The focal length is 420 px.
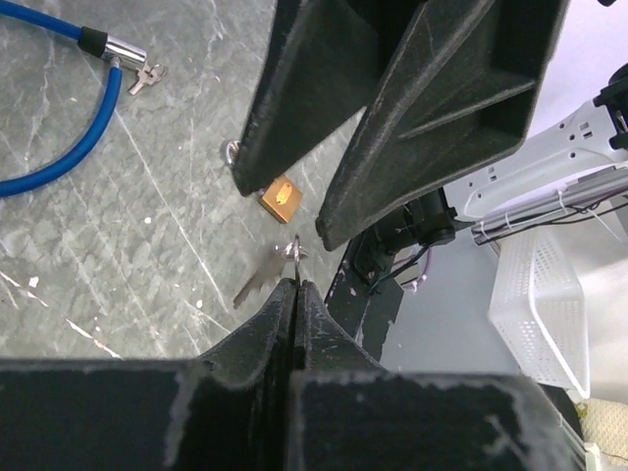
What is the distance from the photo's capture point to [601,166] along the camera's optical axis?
0.43m

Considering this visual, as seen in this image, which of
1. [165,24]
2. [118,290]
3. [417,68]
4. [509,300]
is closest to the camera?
[417,68]

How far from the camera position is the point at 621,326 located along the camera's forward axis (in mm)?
1323

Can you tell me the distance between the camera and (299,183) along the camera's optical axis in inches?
22.93

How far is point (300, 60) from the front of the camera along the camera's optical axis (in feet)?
0.43

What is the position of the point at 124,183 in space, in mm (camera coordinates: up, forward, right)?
(50, 406, -182)

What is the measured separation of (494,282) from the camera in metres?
0.91

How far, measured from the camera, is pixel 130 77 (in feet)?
1.47

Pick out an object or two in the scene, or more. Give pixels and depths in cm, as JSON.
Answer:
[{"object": "padlock", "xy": [281, 198], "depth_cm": 52.8}, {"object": "small silver key", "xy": [257, 282], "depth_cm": 47.2}]

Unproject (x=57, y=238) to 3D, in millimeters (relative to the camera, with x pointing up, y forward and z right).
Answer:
(-3, 350, -212)

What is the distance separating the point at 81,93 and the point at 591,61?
0.73 meters

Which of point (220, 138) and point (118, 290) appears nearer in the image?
point (118, 290)

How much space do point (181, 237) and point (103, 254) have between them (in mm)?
78

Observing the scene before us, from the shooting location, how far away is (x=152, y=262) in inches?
15.74

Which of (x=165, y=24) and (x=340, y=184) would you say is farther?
(x=165, y=24)

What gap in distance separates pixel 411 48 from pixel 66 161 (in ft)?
1.15

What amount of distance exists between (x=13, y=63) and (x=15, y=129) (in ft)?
0.21

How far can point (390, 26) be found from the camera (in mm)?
155
